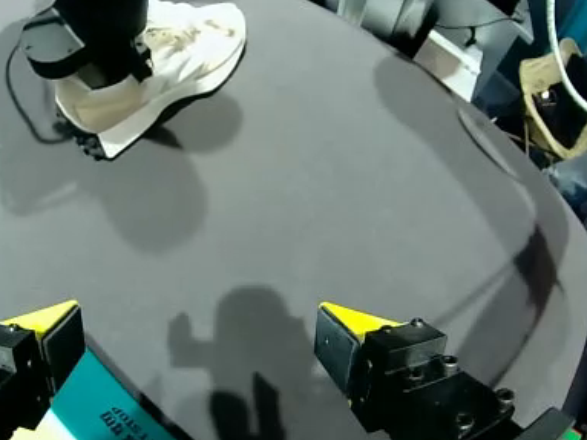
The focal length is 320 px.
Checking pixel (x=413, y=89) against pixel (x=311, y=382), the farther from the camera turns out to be pixel (x=413, y=89).
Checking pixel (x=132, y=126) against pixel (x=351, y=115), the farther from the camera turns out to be pixel (x=351, y=115).
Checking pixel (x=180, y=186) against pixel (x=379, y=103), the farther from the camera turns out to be pixel (x=379, y=103).
